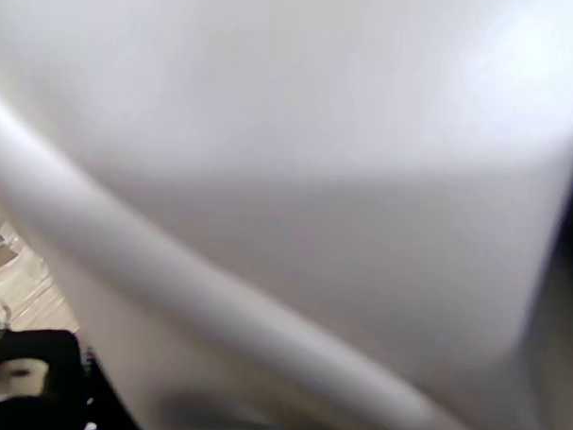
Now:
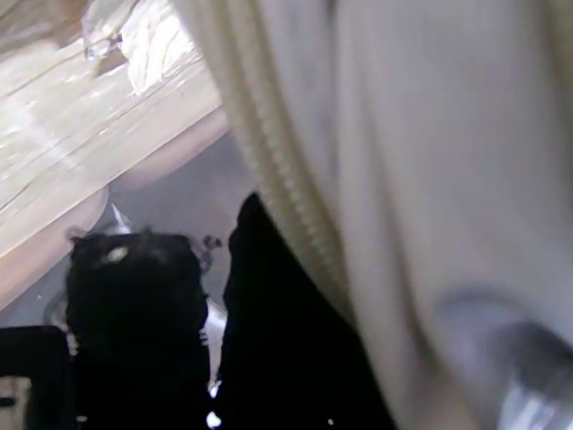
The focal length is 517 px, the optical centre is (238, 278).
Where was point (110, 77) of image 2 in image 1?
[10, 267]
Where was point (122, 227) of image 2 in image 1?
hidden
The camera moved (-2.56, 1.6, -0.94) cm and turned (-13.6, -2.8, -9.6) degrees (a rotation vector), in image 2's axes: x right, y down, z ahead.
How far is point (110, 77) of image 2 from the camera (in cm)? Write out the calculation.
Match in image 1: (10, 267)
Lens distortion: small
With the camera's turn undone = (10, 267) rotated by (13.6, 2.8, 9.6) degrees = (46, 106)
Shift in x = 46 − 110 = -64 px
Pixels from centre = 46 − 238 = -192 px
Depth = (focal length × move right − pixels from centre × move ahead) ÷ shift = (517 × (-2.56) − (-192) × (-0.94)) ÷ (-64) = (-1323.52 − 180.48) ÷ (-64) = -1504 ÷ (-64) = 23.5 cm
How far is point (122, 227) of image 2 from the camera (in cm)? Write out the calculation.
Match in image 1: hidden, so can't triangulate
Depth by eye ≈ 55.1 cm
